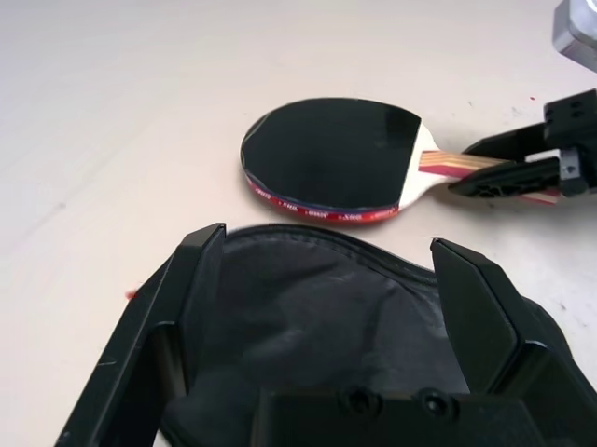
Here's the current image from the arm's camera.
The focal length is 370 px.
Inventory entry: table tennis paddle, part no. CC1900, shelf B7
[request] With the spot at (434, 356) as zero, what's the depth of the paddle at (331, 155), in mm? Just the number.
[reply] 78
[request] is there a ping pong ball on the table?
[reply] No, there's no ball in view.
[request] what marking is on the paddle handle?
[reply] Lengthwise stripes
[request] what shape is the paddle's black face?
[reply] Rounded, roughly oval
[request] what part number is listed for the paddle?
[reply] The part number is CC1900.
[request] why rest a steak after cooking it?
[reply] Resting helps the meat hold onto its juices when you slice it.
